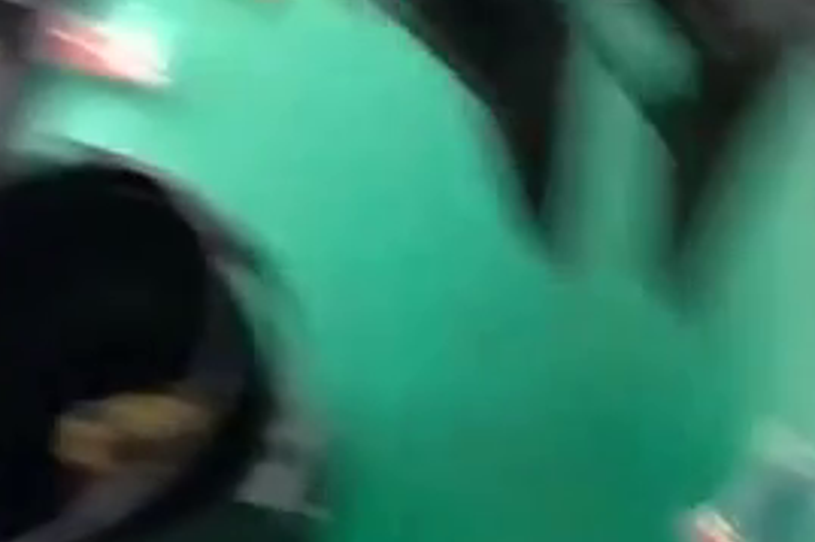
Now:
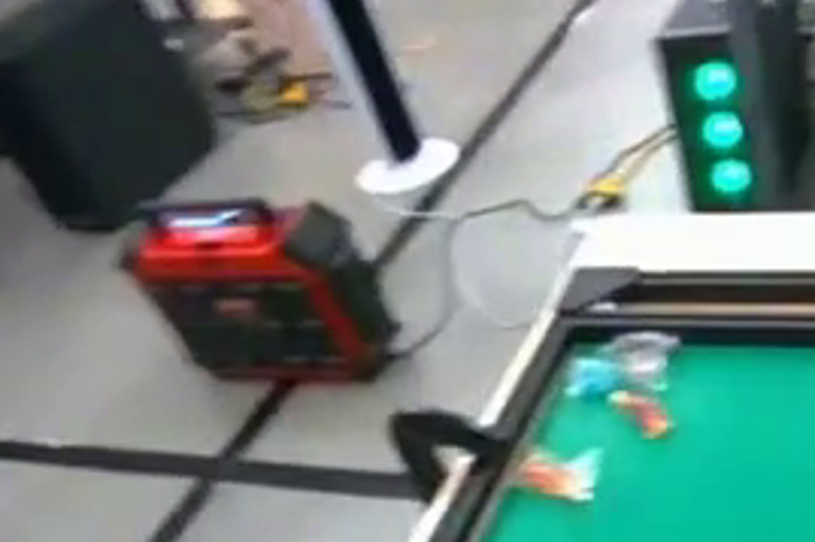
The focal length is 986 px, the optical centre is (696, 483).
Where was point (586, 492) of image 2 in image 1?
[157, 75]
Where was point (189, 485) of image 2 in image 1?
out of view
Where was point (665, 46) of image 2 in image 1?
out of view
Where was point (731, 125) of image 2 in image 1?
out of view
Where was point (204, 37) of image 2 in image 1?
out of view
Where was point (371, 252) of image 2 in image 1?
out of view
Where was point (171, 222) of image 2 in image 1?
out of view
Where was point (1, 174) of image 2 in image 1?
out of view
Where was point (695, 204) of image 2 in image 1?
out of view
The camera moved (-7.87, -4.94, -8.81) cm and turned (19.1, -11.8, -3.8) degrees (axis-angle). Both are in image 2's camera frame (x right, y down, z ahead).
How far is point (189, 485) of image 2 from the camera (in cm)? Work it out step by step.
Same point in image 1: out of view, so can't triangulate
Estimated depth ≈ 213.5 cm
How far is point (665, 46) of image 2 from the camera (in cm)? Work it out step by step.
Same point in image 1: out of view, so can't triangulate
Estimated depth ≈ 212.8 cm
